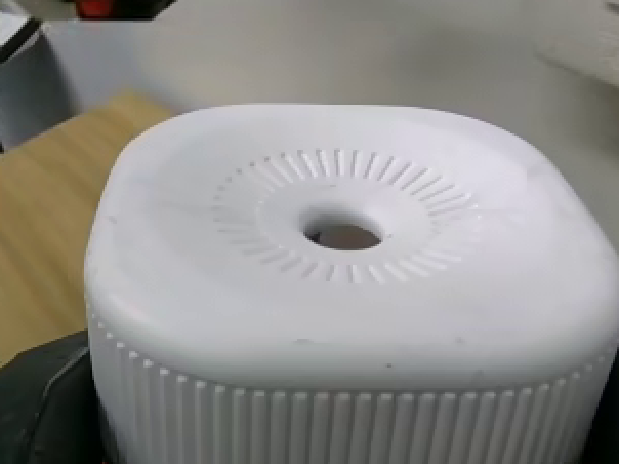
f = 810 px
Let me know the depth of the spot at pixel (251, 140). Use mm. 105 millimeters
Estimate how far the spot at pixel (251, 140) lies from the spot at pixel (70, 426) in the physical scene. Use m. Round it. 0.04 meters
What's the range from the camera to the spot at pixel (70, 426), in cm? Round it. 8 centimeters
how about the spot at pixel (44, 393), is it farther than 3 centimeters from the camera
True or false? true
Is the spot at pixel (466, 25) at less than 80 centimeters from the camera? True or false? true
